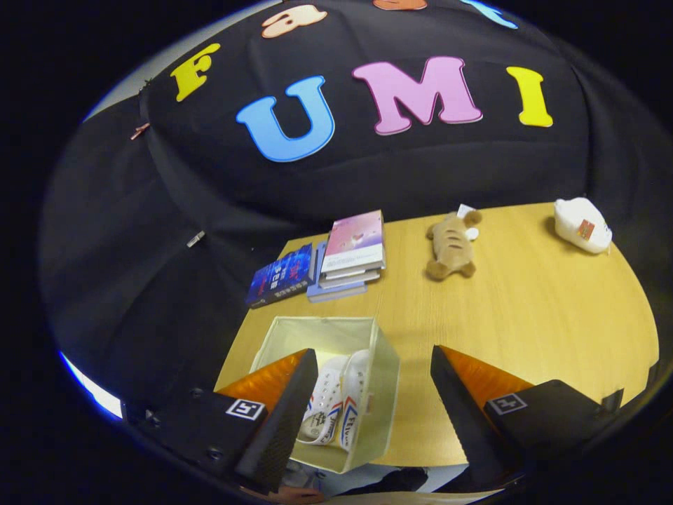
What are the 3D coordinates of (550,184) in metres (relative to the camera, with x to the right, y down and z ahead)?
(0.784, -0.315, 0.546)

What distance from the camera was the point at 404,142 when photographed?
0.622m

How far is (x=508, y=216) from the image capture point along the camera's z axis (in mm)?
596

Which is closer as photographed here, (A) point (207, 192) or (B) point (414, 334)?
(B) point (414, 334)

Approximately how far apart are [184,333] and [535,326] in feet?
3.797

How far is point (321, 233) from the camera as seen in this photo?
99.7 centimetres

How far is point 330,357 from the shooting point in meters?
0.440

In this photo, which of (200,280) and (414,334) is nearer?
(414,334)

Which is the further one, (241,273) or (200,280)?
(241,273)

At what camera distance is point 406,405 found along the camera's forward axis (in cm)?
30.5

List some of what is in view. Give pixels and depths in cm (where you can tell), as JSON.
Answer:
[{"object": "brown plush toy", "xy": [451, 245], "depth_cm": 50.1}, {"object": "storage box", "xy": [383, 372], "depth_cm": 29.5}, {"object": "dark blue book", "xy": [281, 275], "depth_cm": 68.6}, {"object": "white bag", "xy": [582, 224]}]

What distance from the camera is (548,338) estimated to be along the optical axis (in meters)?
0.260

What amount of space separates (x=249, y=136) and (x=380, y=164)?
49.0cm

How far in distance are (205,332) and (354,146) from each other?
3.368 feet

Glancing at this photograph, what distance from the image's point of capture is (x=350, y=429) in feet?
0.932

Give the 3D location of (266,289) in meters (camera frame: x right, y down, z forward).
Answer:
(-0.217, 0.126, 0.678)

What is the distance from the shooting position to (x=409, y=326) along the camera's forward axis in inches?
17.45

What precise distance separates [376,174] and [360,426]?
2.496 ft
